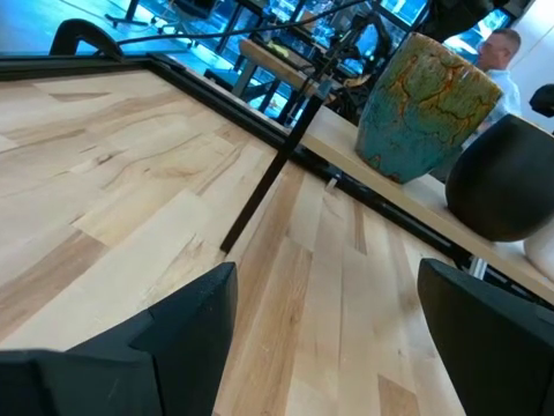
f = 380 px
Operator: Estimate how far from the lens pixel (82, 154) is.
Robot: 0.397 metres
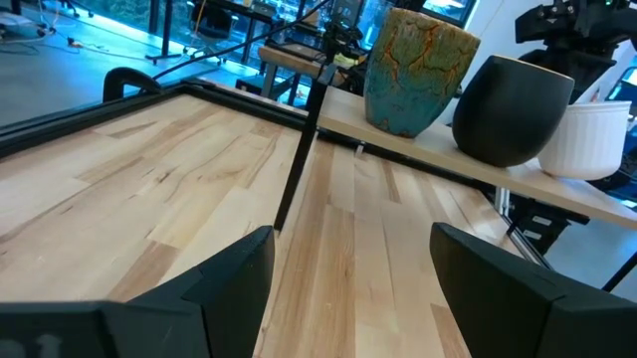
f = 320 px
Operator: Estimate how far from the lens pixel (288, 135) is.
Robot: 0.702 metres
